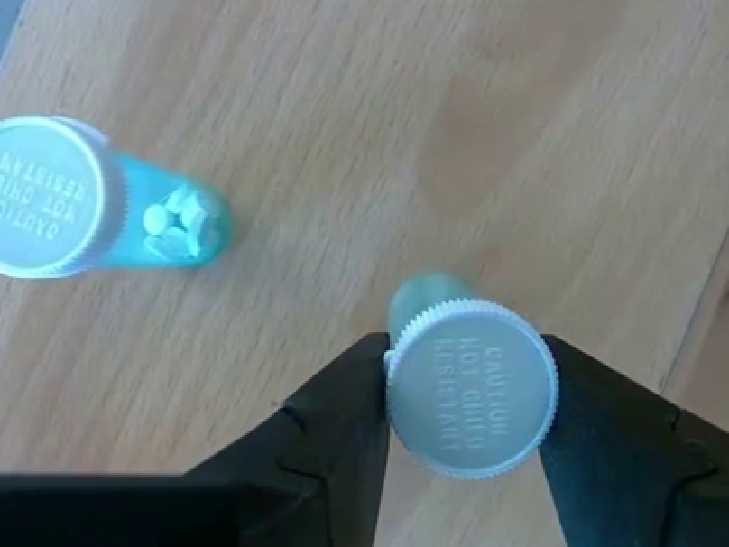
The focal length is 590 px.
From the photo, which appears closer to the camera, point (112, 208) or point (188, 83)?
point (112, 208)

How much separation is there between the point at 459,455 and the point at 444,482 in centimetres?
6.7

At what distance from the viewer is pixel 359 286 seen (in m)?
0.151

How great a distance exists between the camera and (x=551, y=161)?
0.143 m

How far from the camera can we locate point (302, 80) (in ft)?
0.498

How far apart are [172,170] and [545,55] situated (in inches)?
3.97

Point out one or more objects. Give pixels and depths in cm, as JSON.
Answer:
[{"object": "smooth pale-wood shelf", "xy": [432, 112], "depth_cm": 14.7}, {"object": "mint-green bottle", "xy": [466, 381], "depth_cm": 8.8}]

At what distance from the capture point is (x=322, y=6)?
0.493ft

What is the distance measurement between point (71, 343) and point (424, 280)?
3.78 inches

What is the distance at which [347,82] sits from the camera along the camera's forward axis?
0.150m

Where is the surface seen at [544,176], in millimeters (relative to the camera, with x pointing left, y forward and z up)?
(-45, 143, 25)

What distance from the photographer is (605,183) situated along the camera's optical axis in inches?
5.56

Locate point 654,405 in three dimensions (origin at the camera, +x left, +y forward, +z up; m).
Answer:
(-0.038, 0.074, -0.017)

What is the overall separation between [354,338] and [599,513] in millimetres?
86

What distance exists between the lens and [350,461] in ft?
0.225

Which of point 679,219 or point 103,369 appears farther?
point 103,369

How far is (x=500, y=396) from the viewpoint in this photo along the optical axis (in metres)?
0.088
